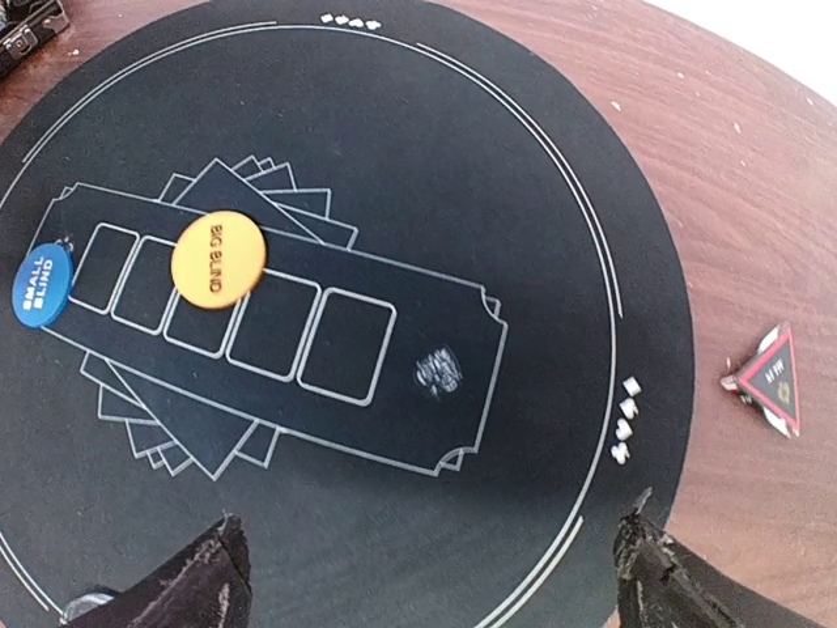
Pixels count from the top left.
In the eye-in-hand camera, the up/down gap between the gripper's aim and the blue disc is 0.031 m up.
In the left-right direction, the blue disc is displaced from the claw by 0.214 m to the left.
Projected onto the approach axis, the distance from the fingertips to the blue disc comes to 0.113 m.
